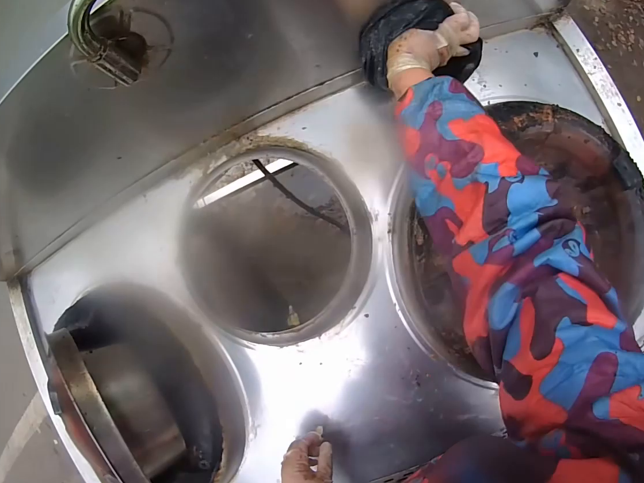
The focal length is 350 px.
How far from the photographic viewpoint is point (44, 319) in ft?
2.05

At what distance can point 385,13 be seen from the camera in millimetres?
343

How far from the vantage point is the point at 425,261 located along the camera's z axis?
41.1 centimetres

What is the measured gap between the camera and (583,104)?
0.45 m

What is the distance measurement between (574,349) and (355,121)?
0.45 metres

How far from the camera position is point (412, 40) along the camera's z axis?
0.35m

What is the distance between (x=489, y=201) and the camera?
0.27 meters

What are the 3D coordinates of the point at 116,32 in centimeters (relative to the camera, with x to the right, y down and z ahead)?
(-18.2, -17.6, 22.5)

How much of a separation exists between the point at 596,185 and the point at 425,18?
1.191 ft

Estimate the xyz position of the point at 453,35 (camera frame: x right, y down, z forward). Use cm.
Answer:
(15.8, -25.3, 35.5)

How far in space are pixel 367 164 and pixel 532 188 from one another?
0.30 metres

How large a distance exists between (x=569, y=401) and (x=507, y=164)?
0.21 metres

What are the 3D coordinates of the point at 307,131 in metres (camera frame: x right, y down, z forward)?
(-0.023, -0.169, 0.524)

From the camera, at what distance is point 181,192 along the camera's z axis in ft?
1.79

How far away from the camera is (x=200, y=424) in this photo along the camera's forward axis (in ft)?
1.50

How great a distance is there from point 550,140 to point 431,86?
0.754 ft

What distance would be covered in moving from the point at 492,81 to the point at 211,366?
0.64 metres

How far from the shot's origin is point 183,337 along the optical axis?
50.7 centimetres
